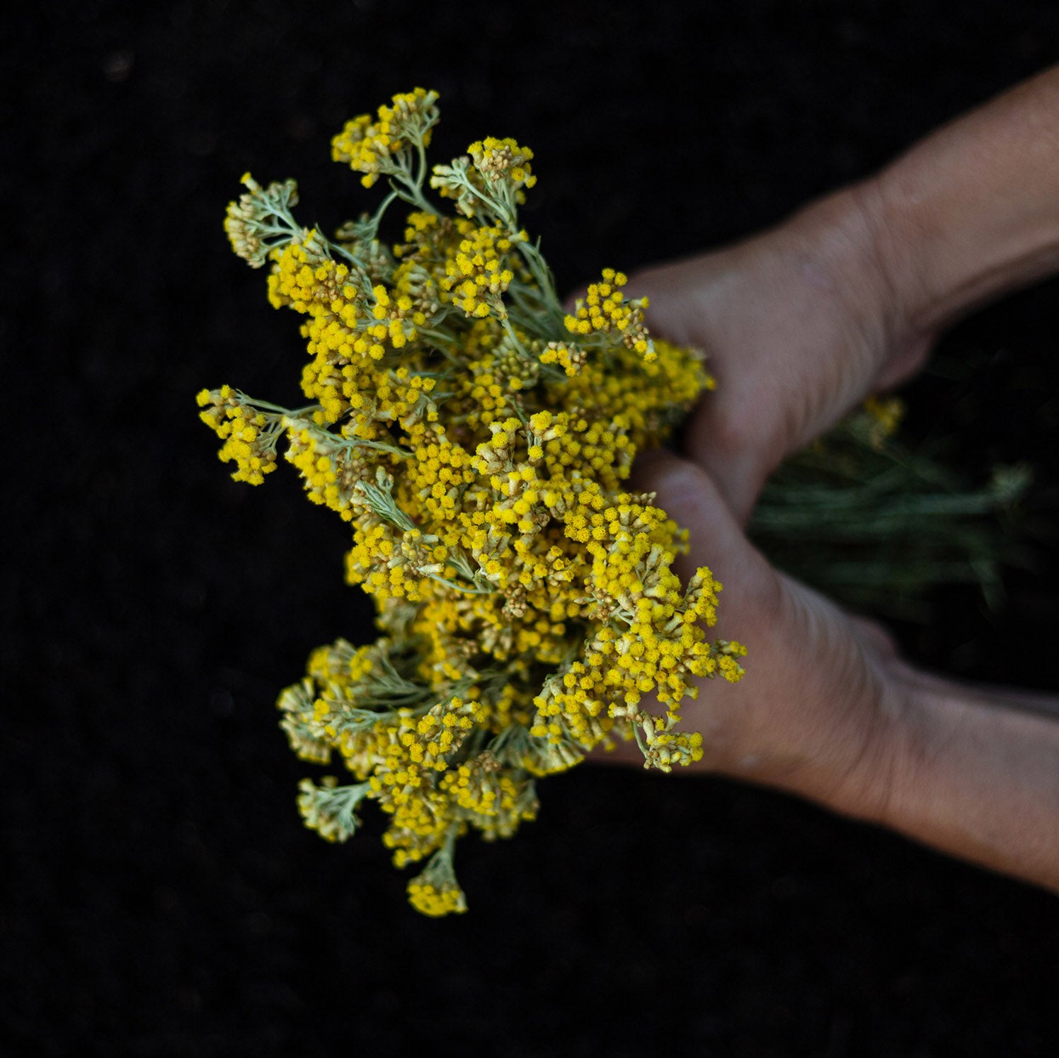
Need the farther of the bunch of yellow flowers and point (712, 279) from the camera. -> For the bunch of yellow flowers versus point (712, 279), the deeper object is point (712, 279).
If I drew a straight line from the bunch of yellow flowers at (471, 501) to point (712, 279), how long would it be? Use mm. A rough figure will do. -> Measured point to point, the bunch of yellow flowers at (471, 501) and point (712, 279) are 176 mm apart.
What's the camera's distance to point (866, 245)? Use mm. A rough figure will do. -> Looking through the camera, point (866, 245) is about 540 mm away.
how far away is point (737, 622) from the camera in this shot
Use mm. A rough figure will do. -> The distance from the camera to point (737, 622) is 466 mm.
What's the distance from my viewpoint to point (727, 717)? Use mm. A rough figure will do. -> From the look of it, point (727, 717) is 478 mm from the camera.
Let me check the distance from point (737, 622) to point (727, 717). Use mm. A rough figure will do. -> The segment joining point (737, 622) and point (727, 717) has a length of 37 mm.
